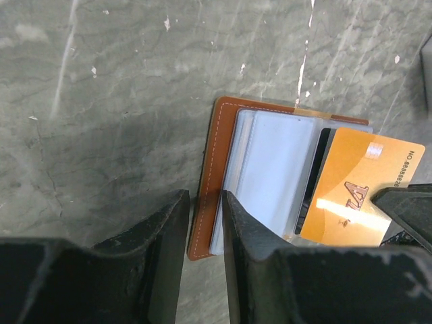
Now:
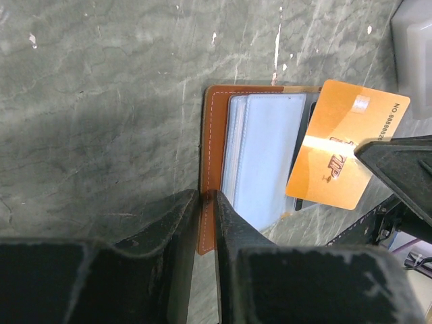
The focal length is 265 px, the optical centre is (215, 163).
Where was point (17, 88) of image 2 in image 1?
[78, 108]
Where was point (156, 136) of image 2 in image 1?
[184, 151]
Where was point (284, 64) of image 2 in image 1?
[307, 91]
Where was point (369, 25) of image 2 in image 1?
[397, 55]
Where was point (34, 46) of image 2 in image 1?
[94, 76]
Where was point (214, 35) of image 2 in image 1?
[243, 66]
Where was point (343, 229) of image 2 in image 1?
hidden
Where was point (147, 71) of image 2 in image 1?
[182, 96]
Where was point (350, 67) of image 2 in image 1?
[375, 94]
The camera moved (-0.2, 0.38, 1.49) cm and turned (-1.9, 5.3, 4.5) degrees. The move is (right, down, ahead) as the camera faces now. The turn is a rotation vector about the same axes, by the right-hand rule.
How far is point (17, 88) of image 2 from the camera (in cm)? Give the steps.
In image 1: (78, 108)
Lens distortion: small
With the camera's turn undone = (78, 108) rotated by (1.9, -5.3, -4.5) degrees = (40, 108)
Disparity in x = 40 − 17 = 23 px
Pixels from centre = 40 − 215 = -175 px
Depth = (focal length × move right − pixels from centre × move ahead) / disparity = (265 × (-0.2) − (-175) × 1.49) / 23 = (-53 − (-260.75)) / 23 = 207.75 / 23 = 9.0 cm
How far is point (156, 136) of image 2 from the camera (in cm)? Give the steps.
In image 1: (184, 151)
Lens distortion: small
With the camera's turn undone = (184, 151) rotated by (1.9, -5.3, -4.5) degrees = (158, 145)
Disparity in y = 145 − 136 = 9 px, too small to triangulate
Estimated depth ≈ 12.6 cm
